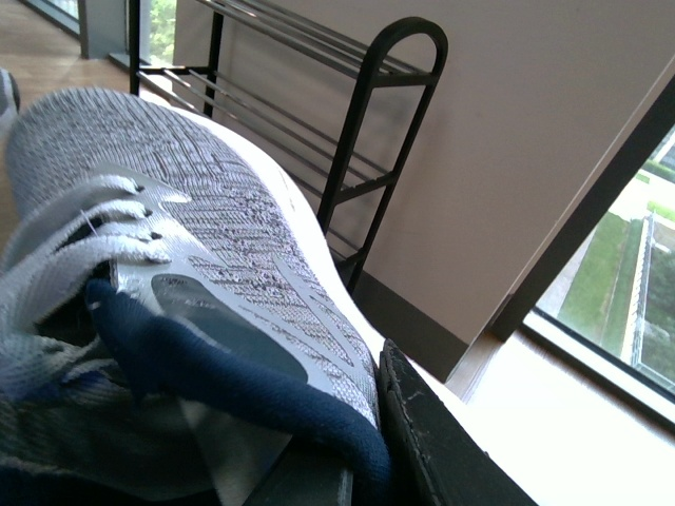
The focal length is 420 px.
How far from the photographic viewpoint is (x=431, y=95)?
0.551 metres

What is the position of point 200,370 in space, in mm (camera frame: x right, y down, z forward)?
(-21, 17, 64)

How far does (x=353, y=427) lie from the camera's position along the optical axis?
0.066 meters

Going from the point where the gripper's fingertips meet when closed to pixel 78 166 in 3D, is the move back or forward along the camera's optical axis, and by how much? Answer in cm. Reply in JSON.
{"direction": "forward", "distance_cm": 3.6}

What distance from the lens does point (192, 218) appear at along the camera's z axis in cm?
11.9

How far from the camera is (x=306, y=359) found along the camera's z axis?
0.077m

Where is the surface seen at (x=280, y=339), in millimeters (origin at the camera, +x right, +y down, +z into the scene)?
(-11, 15, 79)

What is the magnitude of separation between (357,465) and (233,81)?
0.835 metres

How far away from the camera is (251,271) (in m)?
0.105

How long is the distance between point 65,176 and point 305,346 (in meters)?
0.105

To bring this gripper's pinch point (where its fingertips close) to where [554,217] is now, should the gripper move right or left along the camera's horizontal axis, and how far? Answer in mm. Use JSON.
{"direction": "right", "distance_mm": 294}

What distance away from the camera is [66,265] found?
0.268 ft

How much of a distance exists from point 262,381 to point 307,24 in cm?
68.1

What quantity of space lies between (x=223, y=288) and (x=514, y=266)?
2.016 feet

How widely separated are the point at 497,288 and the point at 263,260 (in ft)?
2.003

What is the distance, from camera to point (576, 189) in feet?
1.827

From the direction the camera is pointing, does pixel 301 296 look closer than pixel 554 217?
Yes

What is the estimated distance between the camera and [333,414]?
6.3 centimetres

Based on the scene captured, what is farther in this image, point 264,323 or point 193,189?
point 193,189

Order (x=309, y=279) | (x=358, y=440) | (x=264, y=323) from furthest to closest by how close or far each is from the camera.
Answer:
(x=309, y=279) > (x=264, y=323) > (x=358, y=440)

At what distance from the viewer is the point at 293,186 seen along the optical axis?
17.4 centimetres

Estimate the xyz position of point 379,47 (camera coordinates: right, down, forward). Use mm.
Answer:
(43, -221, 438)

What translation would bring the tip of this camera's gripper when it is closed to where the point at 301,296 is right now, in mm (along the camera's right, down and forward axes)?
(-17, -13, 3)

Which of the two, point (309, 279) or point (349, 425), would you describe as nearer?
point (349, 425)

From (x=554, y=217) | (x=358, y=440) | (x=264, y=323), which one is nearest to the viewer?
(x=358, y=440)

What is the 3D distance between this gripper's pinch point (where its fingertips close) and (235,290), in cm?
3.5

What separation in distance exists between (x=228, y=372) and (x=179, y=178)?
9.2cm
